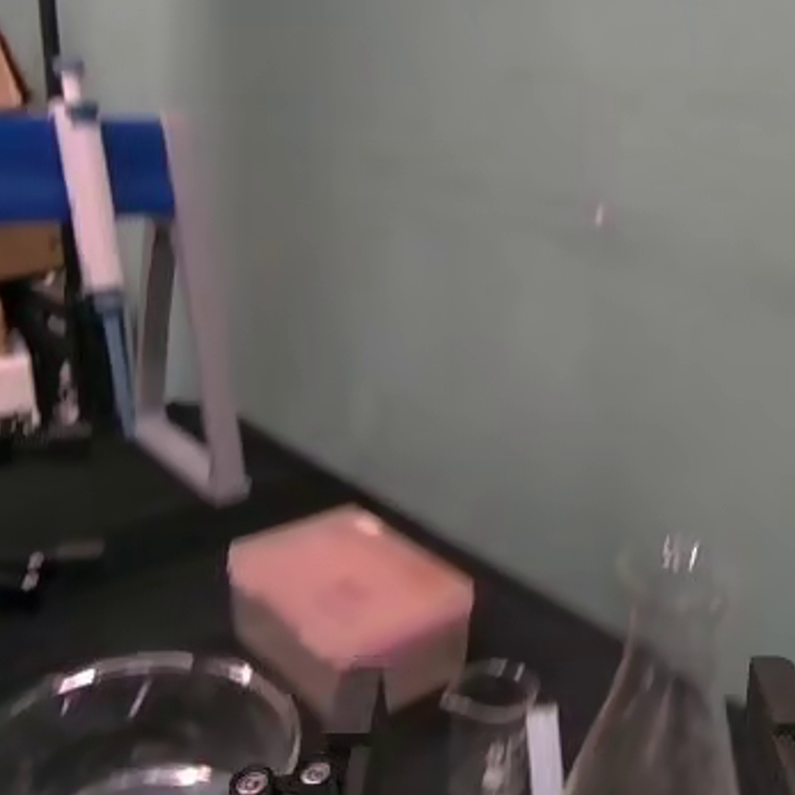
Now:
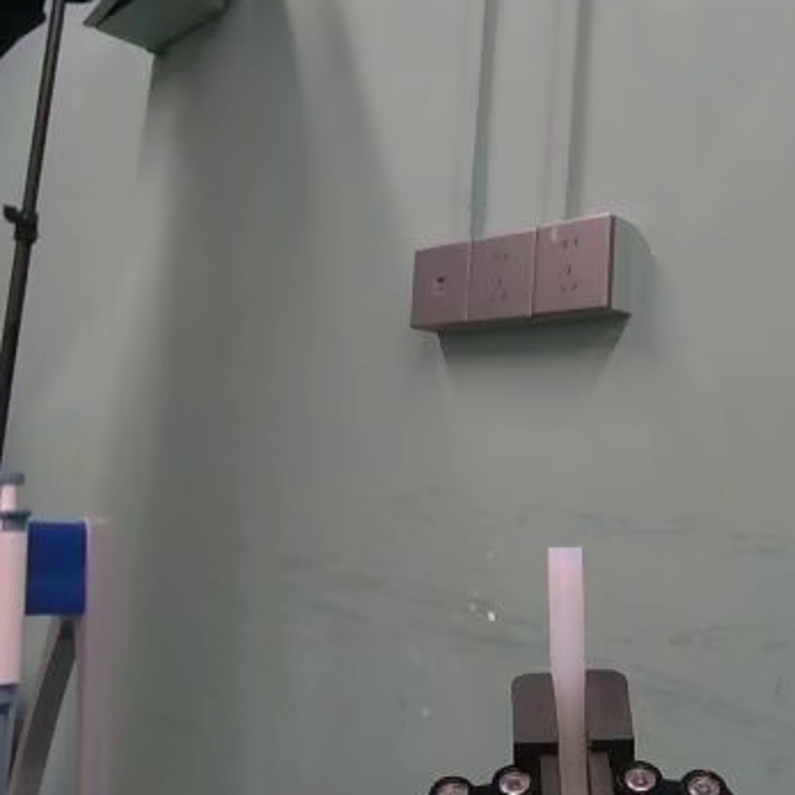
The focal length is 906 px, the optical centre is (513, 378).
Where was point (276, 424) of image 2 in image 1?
[347, 10]
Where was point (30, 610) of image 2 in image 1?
[120, 210]
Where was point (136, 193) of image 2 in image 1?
out of view
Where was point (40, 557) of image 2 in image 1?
[119, 157]
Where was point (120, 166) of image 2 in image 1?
out of view
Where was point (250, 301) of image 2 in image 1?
out of view
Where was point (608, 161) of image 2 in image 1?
out of view
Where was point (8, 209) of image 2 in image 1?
out of view
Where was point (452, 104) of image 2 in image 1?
out of view
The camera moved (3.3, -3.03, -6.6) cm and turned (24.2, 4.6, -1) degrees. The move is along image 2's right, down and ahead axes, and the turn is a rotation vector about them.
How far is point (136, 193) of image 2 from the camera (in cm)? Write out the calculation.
Same point in image 1: out of view, so can't triangulate
Depth by eye ≈ 159.5 cm
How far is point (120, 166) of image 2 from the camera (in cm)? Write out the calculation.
Same point in image 1: out of view, so can't triangulate
Depth by eye ≈ 165.6 cm
